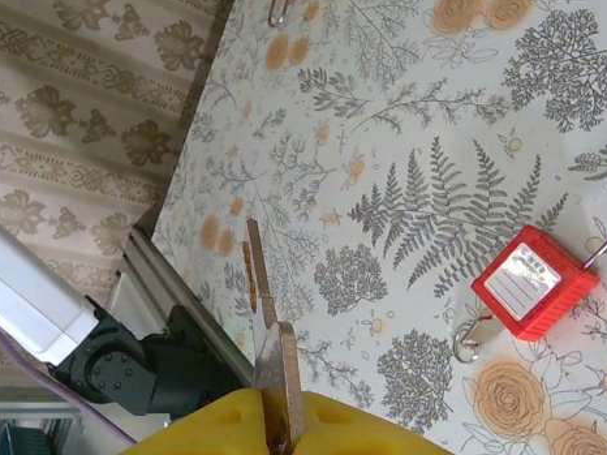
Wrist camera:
The key seen at (265, 318) is at a depth of 9.1 centimetres.
The image puts the red padlock seen at (533, 283) at a depth of 25.5 centimetres.
Along the camera's viewing axis, the point at (520, 153) is 29.5 centimetres out.
In camera coordinates, the point at (209, 436) has a depth of 7.3 centimetres.
From where the picture was taken, the point at (25, 185) is about 64.0 centimetres away.
The depth of the point at (388, 329) minus the depth of the point at (599, 241) comes out to 8.7 centimetres.
From the lens, the point at (482, 201) is about 30.8 centimetres away.
A straight line from the key seen at (265, 318) to the point at (482, 201) would be 24.7 centimetres long.
